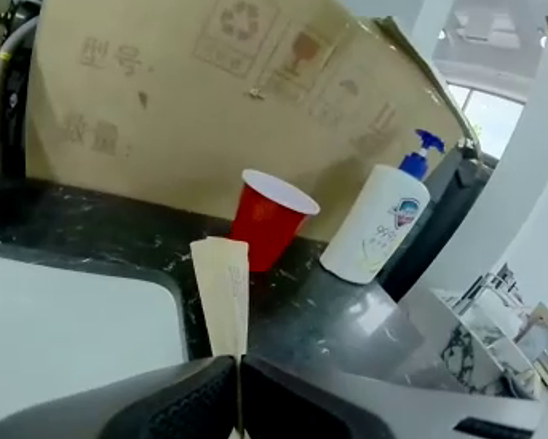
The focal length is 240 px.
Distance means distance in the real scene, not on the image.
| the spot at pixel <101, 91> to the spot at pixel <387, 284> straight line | 52.5 inches |
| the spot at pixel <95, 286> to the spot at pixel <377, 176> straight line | 11.2 inches |
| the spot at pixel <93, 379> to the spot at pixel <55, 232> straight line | 4.8 inches |
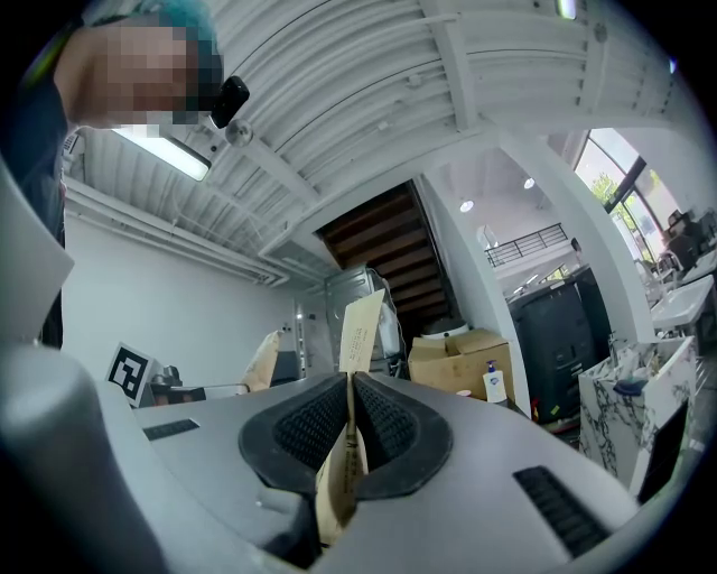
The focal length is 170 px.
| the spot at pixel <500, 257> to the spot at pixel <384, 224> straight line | 242.5 inches |
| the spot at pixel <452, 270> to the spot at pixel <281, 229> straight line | 88.4 inches |
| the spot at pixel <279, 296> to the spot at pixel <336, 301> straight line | 67.1 inches |
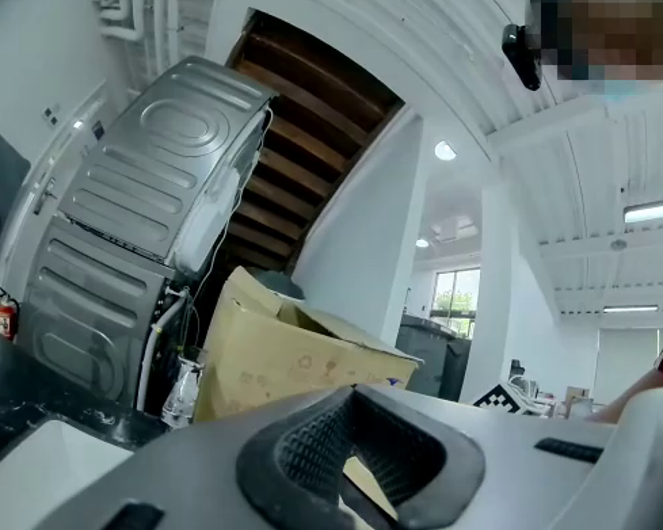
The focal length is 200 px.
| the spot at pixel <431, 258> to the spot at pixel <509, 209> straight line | 145.4 inches |
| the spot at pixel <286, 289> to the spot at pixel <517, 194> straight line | 88.9 inches |
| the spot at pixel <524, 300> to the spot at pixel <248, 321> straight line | 245.1 inches |
